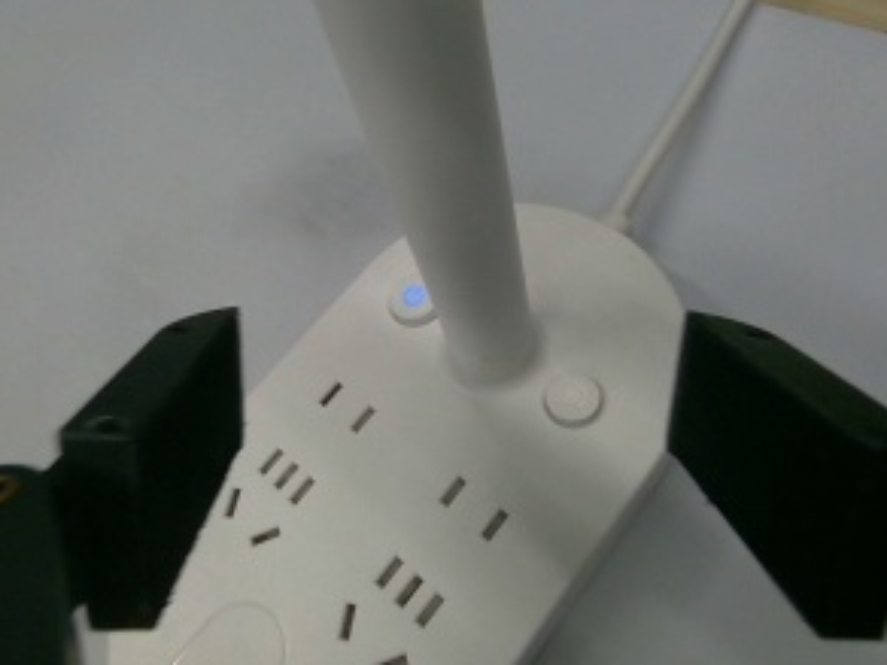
The real width of the white button at 572,399 is roughly 14mm.
Looking through the camera, the white button at 572,399 is about 163mm away.
The stem at 432,132 and the white button at 572,399 are 89mm apart.
